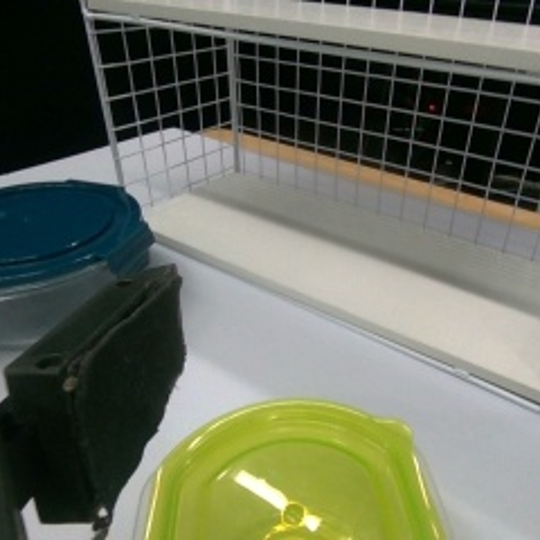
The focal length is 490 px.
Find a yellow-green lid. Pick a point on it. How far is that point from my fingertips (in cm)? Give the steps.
Where the fingertips would meet: at (373, 298), depth ≈ 11.2 cm
Yellow-green lid: at (291, 478), depth ≈ 18.9 cm
Forward = object depth - fingertip depth = 18.9 - 11.2 = 7.7 cm
Right of the fingertips ≈ -2.6 cm
Down from the fingertips ≈ 7.4 cm
Distance = √(forward² + right² + down²) = √(7.7² + (-2.6)² + 7.4²) = 11.0 cm
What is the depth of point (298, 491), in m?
0.18
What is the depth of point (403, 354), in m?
0.34
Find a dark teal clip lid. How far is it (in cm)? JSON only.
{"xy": [16, 253], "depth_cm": 29.6}
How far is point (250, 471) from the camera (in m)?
0.19
